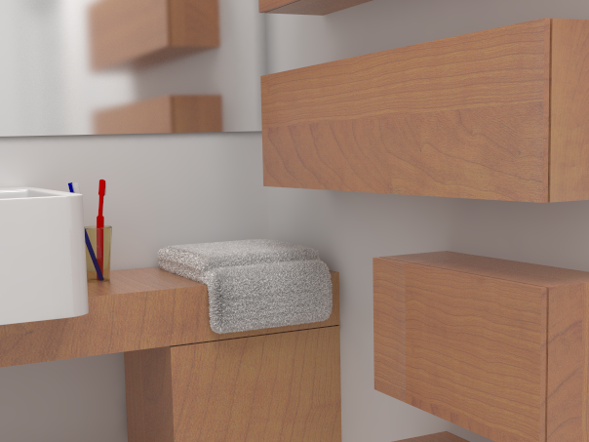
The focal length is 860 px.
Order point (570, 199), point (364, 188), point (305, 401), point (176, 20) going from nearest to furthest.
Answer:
point (570, 199) → point (364, 188) → point (305, 401) → point (176, 20)

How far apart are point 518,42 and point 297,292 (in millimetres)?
851

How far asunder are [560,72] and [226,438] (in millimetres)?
1098

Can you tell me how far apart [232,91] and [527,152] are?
1.14m

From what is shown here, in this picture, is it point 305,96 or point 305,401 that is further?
point 305,401

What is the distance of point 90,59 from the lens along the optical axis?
205 cm

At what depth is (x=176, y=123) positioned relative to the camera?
2.16 m

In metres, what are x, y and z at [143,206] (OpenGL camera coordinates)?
(-0.38, 0.04, -2.14)

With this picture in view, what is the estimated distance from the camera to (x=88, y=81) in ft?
6.73

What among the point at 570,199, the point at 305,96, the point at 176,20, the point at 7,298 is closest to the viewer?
the point at 570,199

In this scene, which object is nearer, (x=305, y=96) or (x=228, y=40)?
(x=305, y=96)

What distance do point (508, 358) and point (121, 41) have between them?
4.14 ft

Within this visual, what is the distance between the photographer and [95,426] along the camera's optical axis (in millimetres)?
2116

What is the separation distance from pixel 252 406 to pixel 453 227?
63cm

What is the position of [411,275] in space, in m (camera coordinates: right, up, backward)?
(0.20, -0.09, -1.47)

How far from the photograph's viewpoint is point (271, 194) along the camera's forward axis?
7.50 feet

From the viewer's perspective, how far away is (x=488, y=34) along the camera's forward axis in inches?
50.2

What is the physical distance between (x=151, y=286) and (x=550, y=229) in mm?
847

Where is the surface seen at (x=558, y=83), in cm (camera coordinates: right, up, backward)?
(35, 18, -120)

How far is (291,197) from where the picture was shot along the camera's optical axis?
2190 millimetres

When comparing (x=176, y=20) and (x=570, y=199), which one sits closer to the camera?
(x=570, y=199)

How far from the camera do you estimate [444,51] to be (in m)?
1.36

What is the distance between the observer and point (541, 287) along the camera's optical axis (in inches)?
47.8
